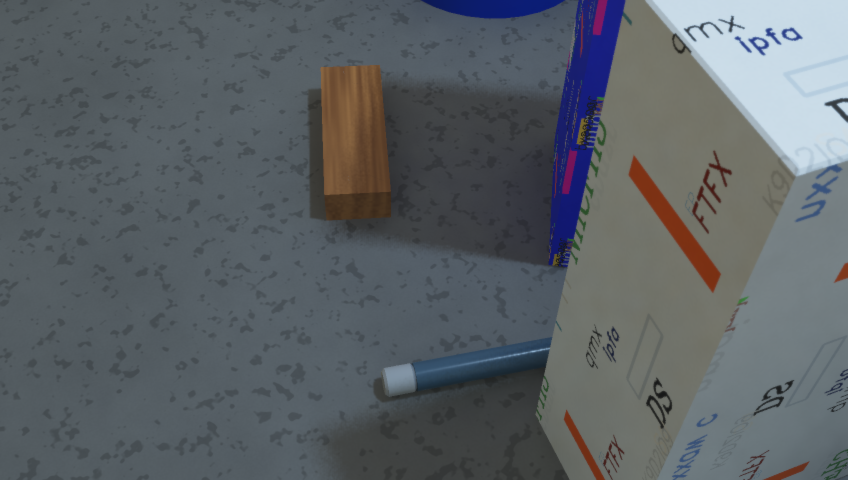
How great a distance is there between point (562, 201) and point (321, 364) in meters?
0.10

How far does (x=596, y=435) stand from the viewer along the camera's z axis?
0.29m

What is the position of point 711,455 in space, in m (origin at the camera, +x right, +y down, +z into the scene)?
(0.077, 0.057, 0.262)

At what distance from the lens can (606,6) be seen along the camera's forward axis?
0.946ft

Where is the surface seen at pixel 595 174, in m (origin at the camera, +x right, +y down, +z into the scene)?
(0.042, -0.016, 0.244)

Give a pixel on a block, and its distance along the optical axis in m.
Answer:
(354, 143), 0.404 m

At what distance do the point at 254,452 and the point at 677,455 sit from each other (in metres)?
0.15

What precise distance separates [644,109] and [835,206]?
0.152 ft

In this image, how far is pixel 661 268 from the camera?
0.738ft

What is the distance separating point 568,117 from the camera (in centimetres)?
36.0

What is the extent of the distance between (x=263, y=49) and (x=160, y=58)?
48 millimetres

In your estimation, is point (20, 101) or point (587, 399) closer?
point (587, 399)

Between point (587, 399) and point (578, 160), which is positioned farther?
point (578, 160)

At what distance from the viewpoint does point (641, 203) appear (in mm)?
225

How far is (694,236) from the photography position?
0.21 m

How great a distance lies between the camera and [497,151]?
424 mm

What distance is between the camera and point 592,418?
29.2cm

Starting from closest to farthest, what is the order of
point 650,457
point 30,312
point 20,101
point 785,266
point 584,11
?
point 785,266
point 650,457
point 584,11
point 30,312
point 20,101
